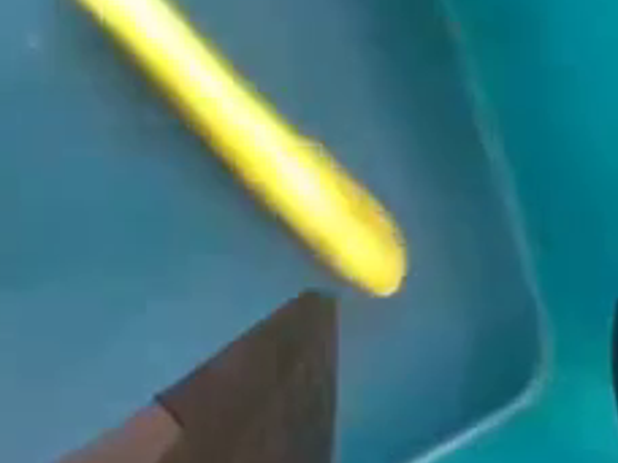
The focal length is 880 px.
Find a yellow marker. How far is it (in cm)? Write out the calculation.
Position in the image: (229, 112)
Opposite edges: (204, 139), (254, 89)
Span in the image = sqrt((254 - 204)**2 + (139 - 89)**2) = 71 px
Actual span ~ 1.3 cm
Depth = focal length * actual span / span in the image = 880 * 1.3 / 71 = 16.1 cm
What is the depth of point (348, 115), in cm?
17.7
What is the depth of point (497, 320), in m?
0.199
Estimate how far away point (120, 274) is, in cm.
16.3
